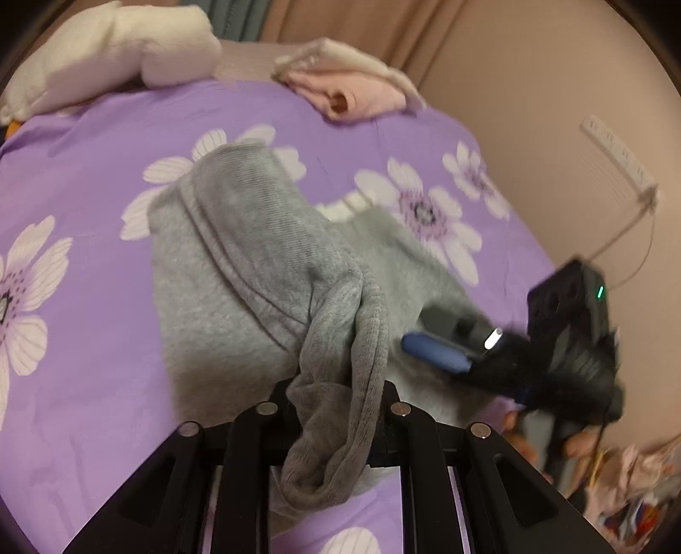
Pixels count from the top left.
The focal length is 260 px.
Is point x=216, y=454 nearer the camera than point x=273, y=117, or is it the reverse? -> point x=216, y=454
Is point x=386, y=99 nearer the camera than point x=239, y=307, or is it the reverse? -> point x=239, y=307
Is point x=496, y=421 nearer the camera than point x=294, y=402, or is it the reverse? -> point x=294, y=402
